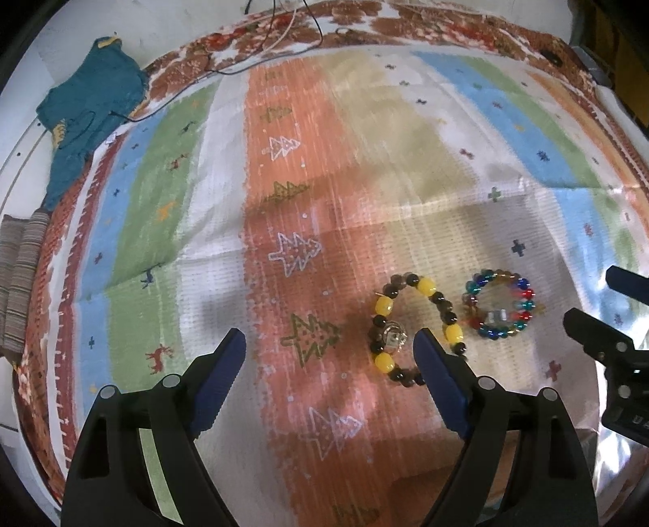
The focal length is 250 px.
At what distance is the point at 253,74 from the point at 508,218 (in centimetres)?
44.7

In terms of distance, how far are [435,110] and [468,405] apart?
323 mm

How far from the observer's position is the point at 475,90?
0.898 feet

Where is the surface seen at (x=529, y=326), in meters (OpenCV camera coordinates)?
(0.165, 0.049, 0.151)

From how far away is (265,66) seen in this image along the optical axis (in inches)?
13.46

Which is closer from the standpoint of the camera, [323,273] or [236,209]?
[323,273]

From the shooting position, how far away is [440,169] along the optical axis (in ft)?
0.693

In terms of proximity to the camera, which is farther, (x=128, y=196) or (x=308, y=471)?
(x=128, y=196)

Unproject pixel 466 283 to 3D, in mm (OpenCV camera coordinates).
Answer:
(107, 13, 173)

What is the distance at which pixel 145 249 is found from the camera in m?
0.213

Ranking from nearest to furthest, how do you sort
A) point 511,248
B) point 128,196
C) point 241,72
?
point 511,248 < point 128,196 < point 241,72

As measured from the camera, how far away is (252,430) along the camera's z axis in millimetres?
141

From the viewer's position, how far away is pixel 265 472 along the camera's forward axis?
0.126 meters

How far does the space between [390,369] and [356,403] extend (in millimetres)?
33

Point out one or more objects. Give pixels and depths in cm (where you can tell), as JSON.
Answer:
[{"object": "multicoloured bead bracelet", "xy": [501, 303]}, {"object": "striped cloth", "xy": [202, 210], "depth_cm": 22.2}, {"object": "folded striped fabric", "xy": [20, 276]}, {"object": "teal garment", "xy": [88, 109]}, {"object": "small clear ring", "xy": [394, 339]}]

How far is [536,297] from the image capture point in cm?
15.7

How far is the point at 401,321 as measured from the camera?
0.170 meters

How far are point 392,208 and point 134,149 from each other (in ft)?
1.453
